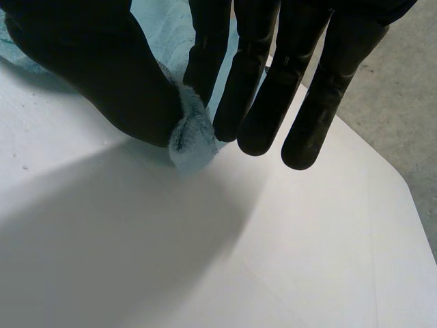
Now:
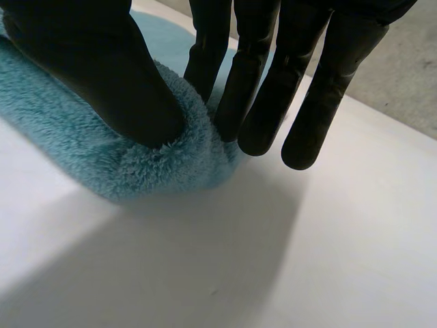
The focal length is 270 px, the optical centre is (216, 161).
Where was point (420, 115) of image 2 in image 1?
[350, 110]
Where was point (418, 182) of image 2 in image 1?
hidden
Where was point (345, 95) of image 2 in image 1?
hidden
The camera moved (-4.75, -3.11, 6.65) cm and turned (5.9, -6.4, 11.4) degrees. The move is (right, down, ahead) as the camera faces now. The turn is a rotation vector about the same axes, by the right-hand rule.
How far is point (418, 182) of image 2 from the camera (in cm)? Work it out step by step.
In image 1: hidden, so can't triangulate
Estimated depth ≈ 26.9 cm
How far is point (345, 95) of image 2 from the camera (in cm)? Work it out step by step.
In image 1: hidden, so can't triangulate
Estimated depth ≈ 54.2 cm
